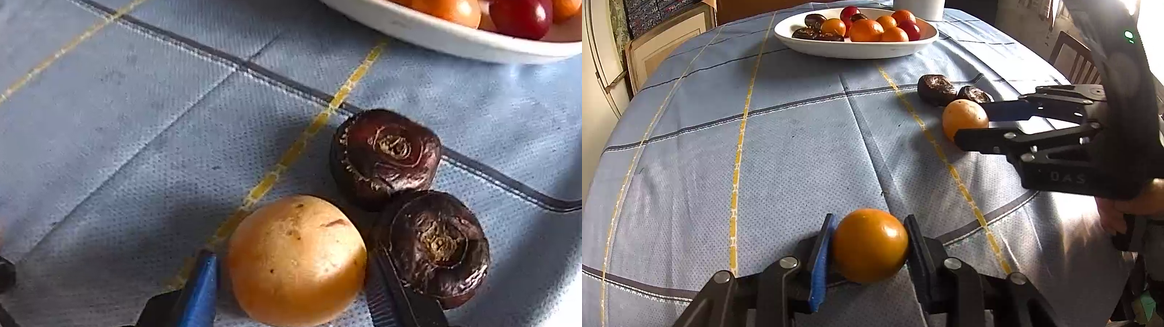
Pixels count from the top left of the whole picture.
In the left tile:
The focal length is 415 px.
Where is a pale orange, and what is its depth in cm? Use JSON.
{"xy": [297, 261], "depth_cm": 10.9}
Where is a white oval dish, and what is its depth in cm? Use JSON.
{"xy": [426, 35], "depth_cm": 18.8}
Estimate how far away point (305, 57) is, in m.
0.216
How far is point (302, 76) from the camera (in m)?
0.205
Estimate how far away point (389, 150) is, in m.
0.151
